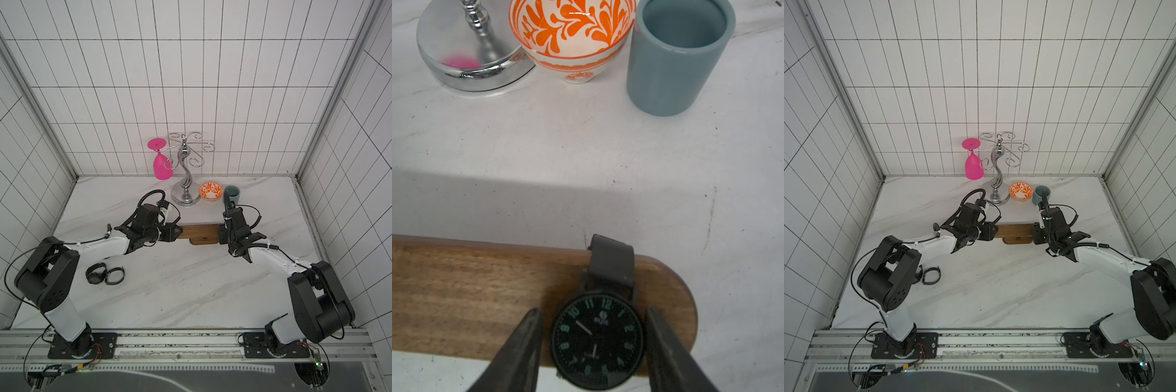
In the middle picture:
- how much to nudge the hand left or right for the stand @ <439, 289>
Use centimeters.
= left: 7.3
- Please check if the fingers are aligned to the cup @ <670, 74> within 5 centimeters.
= nope
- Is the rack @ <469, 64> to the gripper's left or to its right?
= left
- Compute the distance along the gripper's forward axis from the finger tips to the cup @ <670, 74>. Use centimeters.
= 13.8
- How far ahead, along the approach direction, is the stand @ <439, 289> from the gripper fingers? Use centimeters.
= 1.2
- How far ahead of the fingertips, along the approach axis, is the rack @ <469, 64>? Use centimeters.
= 20.3
